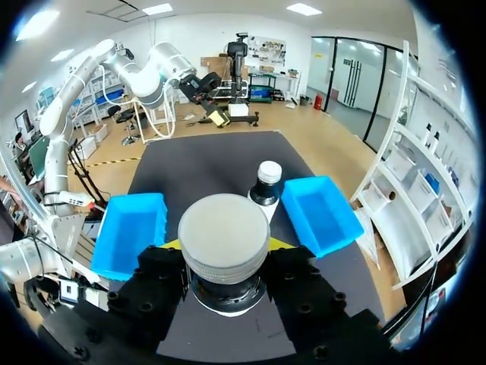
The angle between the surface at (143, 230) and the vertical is 88 degrees.
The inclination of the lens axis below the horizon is 44 degrees.
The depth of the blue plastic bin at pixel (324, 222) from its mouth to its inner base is 6.8 centimeters.
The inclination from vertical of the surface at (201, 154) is 90 degrees.
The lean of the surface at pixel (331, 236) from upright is 88 degrees.
